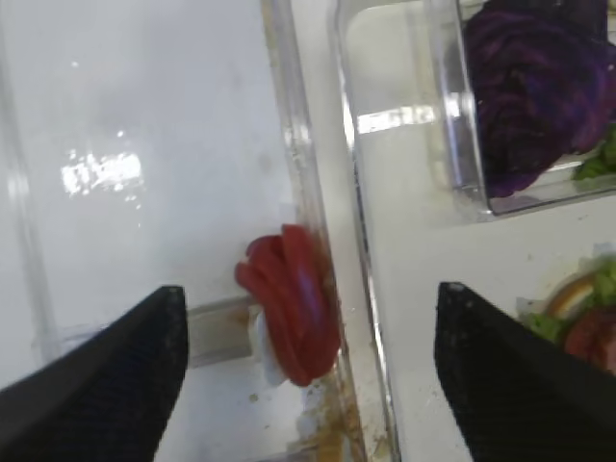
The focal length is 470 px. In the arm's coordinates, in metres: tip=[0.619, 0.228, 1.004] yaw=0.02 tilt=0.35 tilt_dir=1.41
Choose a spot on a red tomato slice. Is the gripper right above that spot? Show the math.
Red tomato slice: at (248, 278)
Spot straight below the gripper: (293, 255)
Error right in the image ≈ -0.023 m
Error up in the image ≈ -0.013 m
Image right, in the arm's axes = (cos(yaw), sin(yaw)) = (cos(0.02), sin(0.02)) = (1.000, 0.020)
Image up, in the arm's axes = (-sin(yaw), cos(yaw)) = (-0.020, 1.000)
Move = error right * image right + error up * image up = -0.023 * (1.000, 0.020) + (-0.013) * (-0.020, 1.000) = (-0.023, -0.013) m
Target = tip + move = (0.619, 0.228) + (-0.023, -0.013) = (0.596, 0.215) m
Length of the move = sqrt((-0.023)^2 + (-0.013)^2) = 0.026 m
Lined up (within 0.02 m)? 0.026 >= 0.02, so no
